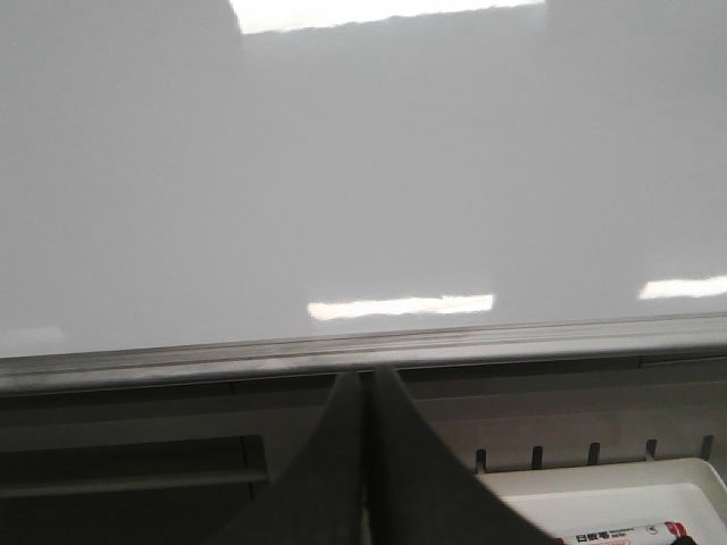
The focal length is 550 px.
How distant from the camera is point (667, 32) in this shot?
32.1cm

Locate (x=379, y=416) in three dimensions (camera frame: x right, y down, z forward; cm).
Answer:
(0.2, 2.6, 9.3)

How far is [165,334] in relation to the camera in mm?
319

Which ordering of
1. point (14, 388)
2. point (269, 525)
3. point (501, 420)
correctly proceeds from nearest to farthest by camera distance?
point (269, 525)
point (14, 388)
point (501, 420)

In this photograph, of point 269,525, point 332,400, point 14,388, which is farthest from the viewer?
point 14,388

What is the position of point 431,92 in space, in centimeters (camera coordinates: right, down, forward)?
(3.7, -9.8, 32.5)

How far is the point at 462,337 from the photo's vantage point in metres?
0.313

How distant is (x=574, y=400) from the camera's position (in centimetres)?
36.1

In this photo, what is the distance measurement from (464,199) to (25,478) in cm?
35.4

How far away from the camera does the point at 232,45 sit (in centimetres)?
33.2

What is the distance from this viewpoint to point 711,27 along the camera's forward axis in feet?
1.050

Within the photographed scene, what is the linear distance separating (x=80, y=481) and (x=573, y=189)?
14.87 inches

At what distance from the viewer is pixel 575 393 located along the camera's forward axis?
357 mm

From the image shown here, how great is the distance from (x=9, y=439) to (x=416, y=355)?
0.270 m

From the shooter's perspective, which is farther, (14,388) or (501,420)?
(501,420)

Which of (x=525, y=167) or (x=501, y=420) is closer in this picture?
(x=525, y=167)

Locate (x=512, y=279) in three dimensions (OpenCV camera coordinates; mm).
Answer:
(82, 11, 316)

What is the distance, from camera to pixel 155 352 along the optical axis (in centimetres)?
31.6

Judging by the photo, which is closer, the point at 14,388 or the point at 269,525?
the point at 269,525

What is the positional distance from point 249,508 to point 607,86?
0.320 meters

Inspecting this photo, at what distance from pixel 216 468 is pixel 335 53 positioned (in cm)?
28.6

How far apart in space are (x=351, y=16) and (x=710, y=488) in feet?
1.290

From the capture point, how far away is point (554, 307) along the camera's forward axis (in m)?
0.314
